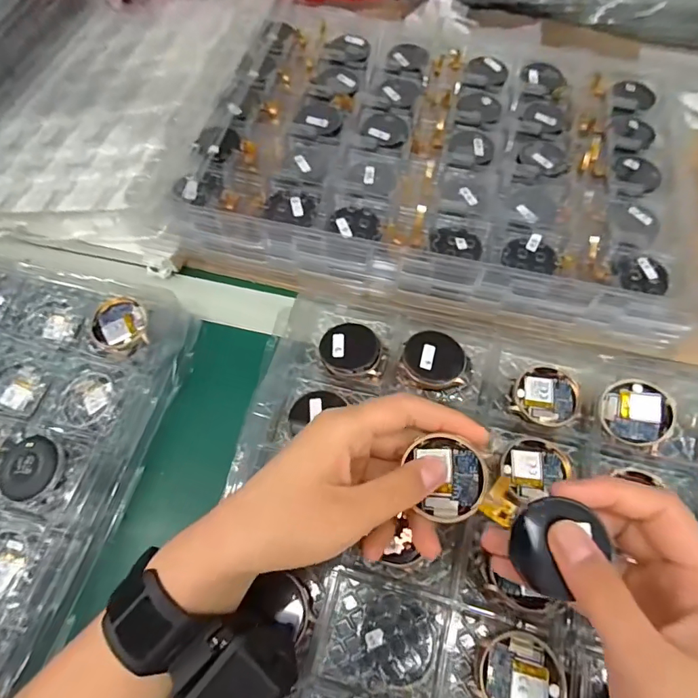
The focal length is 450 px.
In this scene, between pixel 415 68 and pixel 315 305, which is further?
pixel 415 68

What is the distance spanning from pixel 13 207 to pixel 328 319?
29.5 cm

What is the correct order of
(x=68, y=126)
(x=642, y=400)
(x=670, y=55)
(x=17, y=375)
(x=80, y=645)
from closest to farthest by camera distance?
(x=80, y=645), (x=642, y=400), (x=17, y=375), (x=68, y=126), (x=670, y=55)

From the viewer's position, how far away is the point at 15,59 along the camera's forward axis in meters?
0.499

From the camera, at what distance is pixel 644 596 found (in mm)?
200

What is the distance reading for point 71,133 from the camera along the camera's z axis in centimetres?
42.4

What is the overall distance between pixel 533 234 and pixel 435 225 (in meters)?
0.080

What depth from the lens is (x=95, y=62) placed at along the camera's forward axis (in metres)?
0.502

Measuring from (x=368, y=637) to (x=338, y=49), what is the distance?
1.671ft

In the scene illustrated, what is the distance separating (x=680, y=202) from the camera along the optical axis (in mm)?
378

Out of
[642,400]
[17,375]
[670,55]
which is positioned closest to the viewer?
[642,400]

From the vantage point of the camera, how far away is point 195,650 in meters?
0.213

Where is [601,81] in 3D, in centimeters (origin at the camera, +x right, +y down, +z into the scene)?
(25.5, -27.0, 45.3)

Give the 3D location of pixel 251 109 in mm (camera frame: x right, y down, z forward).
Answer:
(-90, -219, 411)

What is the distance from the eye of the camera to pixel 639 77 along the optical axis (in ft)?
1.488

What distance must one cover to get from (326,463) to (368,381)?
0.124 m

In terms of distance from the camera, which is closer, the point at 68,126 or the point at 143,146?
the point at 143,146

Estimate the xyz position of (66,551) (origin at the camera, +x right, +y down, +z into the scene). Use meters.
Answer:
(-0.176, 0.126, 0.279)

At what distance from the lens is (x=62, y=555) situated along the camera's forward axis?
0.279 m

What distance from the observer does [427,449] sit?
0.233 m

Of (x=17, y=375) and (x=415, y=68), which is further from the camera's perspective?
(x=415, y=68)

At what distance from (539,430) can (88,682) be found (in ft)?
0.946

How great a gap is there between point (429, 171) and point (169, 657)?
38.5 cm
